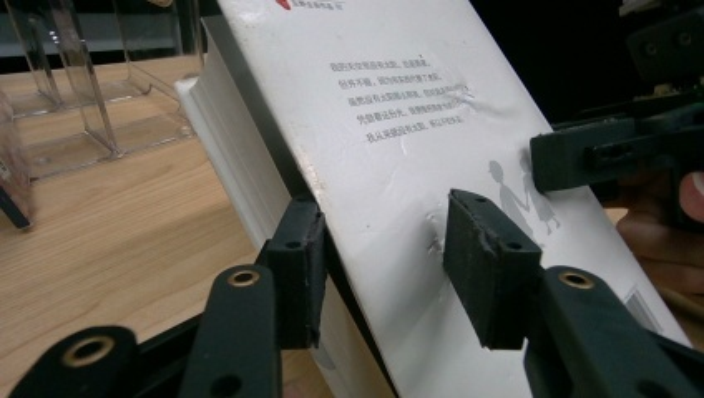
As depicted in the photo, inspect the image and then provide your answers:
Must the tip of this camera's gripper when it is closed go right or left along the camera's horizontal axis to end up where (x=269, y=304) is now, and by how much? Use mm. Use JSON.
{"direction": "left", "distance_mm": 23}

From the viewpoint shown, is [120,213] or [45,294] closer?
[45,294]

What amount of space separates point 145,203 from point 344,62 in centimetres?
18.7

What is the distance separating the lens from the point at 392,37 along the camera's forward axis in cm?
14.2

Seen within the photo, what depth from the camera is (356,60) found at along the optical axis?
12.1 cm

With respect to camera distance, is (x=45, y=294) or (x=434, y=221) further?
(x=45, y=294)

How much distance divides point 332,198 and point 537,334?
54 mm

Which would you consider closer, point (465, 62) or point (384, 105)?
point (384, 105)

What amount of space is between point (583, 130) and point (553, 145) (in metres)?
0.01

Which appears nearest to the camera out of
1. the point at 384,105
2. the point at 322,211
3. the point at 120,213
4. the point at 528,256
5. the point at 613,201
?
the point at 528,256

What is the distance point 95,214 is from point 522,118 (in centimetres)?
25.1

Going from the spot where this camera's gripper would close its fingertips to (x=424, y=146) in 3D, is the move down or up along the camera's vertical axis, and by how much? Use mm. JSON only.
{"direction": "up", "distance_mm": 25}

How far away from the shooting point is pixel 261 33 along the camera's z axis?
3.96 inches

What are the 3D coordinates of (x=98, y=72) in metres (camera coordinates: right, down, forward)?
(-0.277, -0.140, 0.389)

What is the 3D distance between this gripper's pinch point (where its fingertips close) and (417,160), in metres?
0.02

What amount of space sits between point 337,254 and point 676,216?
0.594 feet

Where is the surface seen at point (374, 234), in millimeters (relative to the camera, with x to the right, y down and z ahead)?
(6, 9, 95)

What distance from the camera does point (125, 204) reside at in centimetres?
23.4

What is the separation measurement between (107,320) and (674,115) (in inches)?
10.36

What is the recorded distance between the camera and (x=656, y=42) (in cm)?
19.5

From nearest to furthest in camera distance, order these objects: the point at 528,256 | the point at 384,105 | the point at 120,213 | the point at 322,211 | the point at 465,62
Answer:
the point at 528,256 → the point at 322,211 → the point at 384,105 → the point at 465,62 → the point at 120,213

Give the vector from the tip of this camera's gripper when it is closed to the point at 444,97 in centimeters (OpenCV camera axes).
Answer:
(2.7, -4.9, 3.0)

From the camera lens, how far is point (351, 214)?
94 mm

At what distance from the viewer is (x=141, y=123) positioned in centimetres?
31.4

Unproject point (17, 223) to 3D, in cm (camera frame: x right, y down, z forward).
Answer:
(-18.4, 1.3, 19.6)

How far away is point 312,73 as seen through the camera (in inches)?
4.13

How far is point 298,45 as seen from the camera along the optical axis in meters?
0.11
